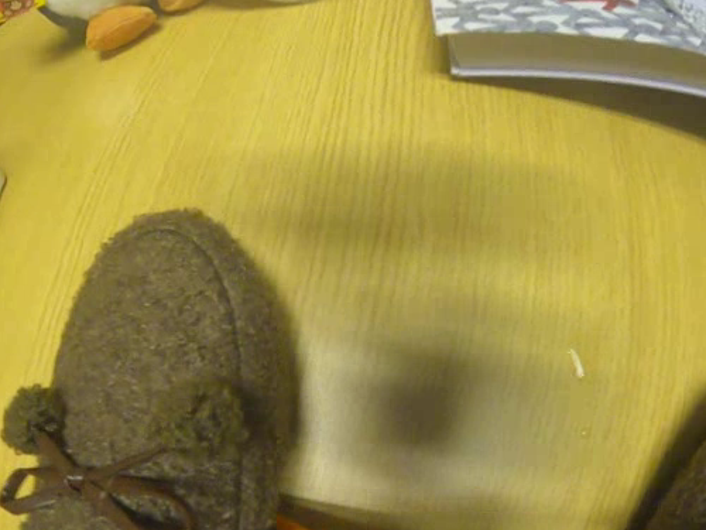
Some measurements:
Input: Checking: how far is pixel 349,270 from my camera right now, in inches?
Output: 7 inches
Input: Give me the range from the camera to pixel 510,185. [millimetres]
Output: 193 millimetres
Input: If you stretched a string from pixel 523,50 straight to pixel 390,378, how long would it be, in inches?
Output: 7 inches
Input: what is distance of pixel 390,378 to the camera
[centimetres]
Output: 17 centimetres
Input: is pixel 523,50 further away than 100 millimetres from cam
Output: yes
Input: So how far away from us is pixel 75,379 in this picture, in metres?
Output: 0.12 metres
